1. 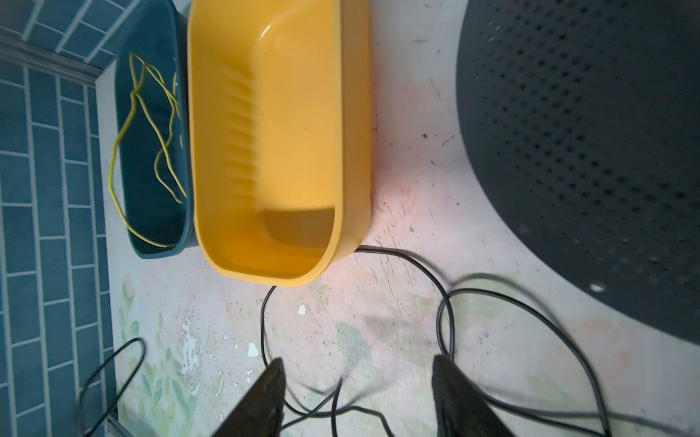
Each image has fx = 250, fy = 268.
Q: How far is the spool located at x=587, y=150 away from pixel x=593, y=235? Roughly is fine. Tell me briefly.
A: The spool located at x=587, y=150 and pixel x=593, y=235 are 3 cm apart.
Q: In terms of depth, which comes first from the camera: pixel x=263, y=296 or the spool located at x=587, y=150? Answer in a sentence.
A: Weighing pixel x=263, y=296 against the spool located at x=587, y=150 for camera distance, the nearer is the spool located at x=587, y=150.
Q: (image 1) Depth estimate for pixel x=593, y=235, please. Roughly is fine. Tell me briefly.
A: In camera coordinates, pixel x=593, y=235 has a depth of 9 cm.
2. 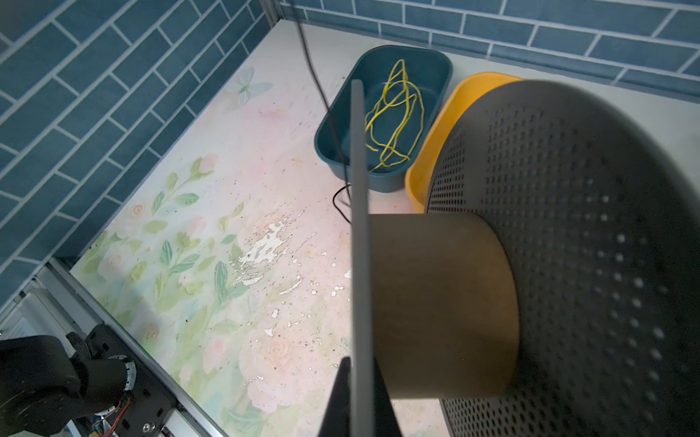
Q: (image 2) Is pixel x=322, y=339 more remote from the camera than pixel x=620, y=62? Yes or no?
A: no
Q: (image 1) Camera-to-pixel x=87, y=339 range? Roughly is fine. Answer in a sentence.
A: Relative to the camera, pixel x=87, y=339 sits at a depth of 55 cm.
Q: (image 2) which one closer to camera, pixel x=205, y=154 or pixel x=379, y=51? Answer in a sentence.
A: Looking at pixel x=205, y=154 and pixel x=379, y=51, the camera sits closer to pixel x=379, y=51.
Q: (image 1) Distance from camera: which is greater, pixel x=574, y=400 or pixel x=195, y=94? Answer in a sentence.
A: Depth comparison of pixel x=574, y=400 and pixel x=195, y=94: the farther is pixel x=195, y=94.
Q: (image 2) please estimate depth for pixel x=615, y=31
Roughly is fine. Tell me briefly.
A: Pixel x=615, y=31 appears at a camera distance of 38 cm.
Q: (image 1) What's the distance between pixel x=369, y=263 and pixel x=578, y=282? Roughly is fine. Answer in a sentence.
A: Taking depth into account, pixel x=369, y=263 and pixel x=578, y=282 are 14 cm apart.
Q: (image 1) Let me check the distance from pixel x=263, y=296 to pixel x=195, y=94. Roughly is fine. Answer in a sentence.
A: The segment joining pixel x=263, y=296 and pixel x=195, y=94 has a length of 20 cm.
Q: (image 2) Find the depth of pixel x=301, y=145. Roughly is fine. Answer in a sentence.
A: Seen from the camera, pixel x=301, y=145 lies at a depth of 47 cm.
